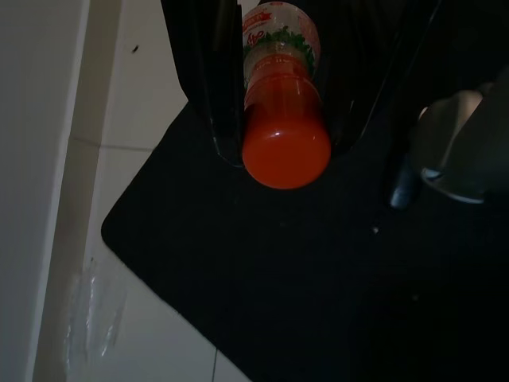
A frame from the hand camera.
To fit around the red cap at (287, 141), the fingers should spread 2.0cm.
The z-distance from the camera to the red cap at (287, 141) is 7.7cm.
